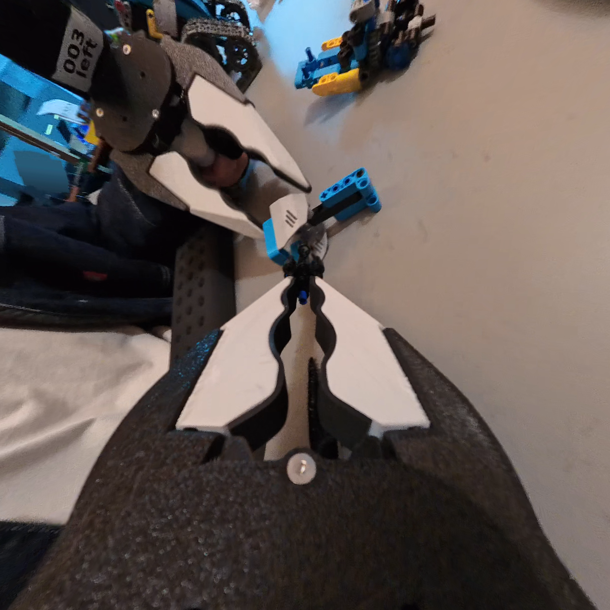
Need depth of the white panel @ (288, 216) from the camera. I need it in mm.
The camera is separated from the white panel @ (288, 216) by 164 mm.

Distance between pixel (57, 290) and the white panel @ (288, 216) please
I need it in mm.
The direct distance between pixel (57, 290) and the white panel @ (288, 216) works out to 318 mm.

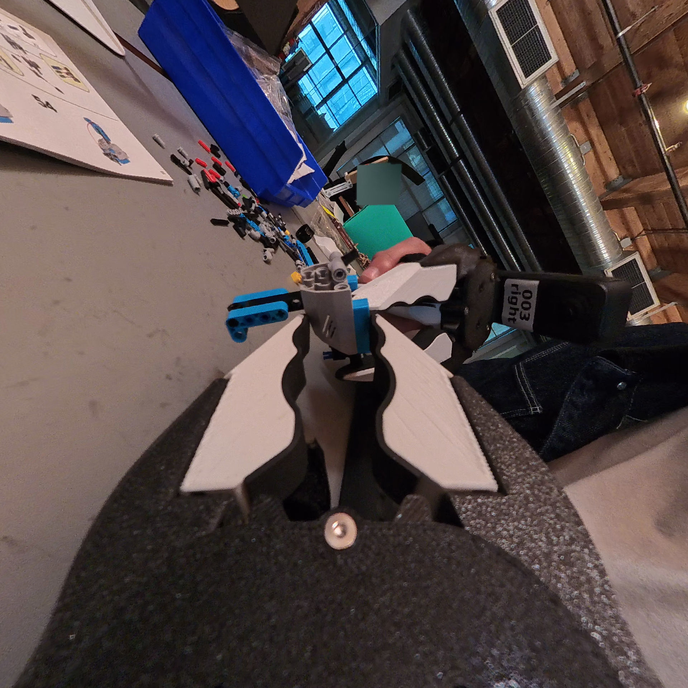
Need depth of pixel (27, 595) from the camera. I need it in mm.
The camera is separated from pixel (27, 595) by 80 mm.

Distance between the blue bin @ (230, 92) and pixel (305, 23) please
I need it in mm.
The direct distance between the blue bin @ (230, 92) and pixel (305, 23) works out to 4402 mm.

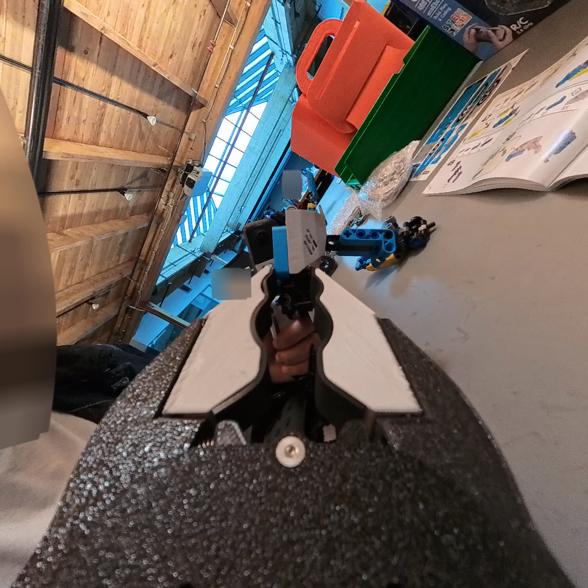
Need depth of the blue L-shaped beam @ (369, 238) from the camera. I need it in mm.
The camera is separated from the blue L-shaped beam @ (369, 238) by 151 mm.

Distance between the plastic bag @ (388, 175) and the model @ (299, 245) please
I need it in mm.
The direct distance between the plastic bag @ (388, 175) and the model @ (299, 245) works out to 345 mm.

